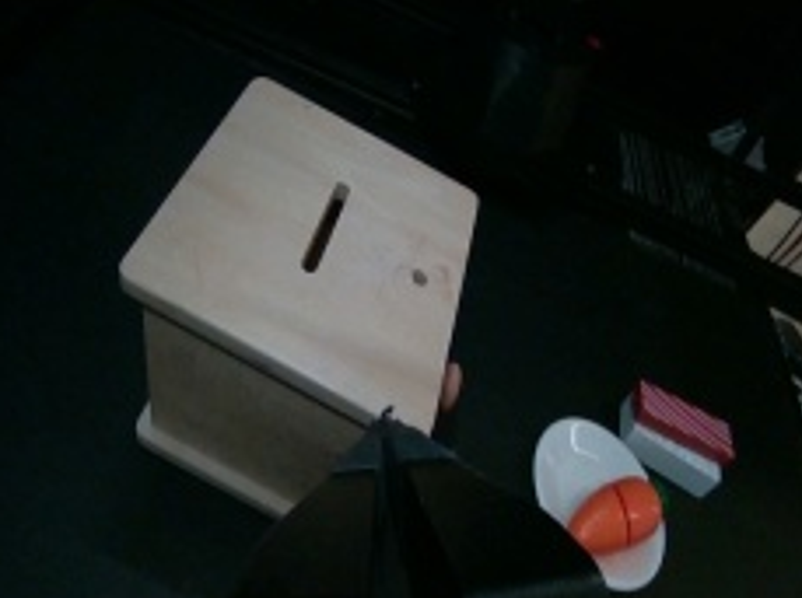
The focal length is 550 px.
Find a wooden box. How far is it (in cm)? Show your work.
Pixel: (302, 281)
Opposite edges: (146, 228), (440, 391)
Size in pixels = sqrt((440 - 146)**2 + (391 - 228)**2) = 336 px
Actual size ~ 14.5 cm
Distance = focal length * actual size / size in pixels = 550 * 14.5 / 336 = 23.7 cm
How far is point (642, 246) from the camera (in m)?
0.553
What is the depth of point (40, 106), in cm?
41.9
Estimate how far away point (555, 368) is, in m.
0.437
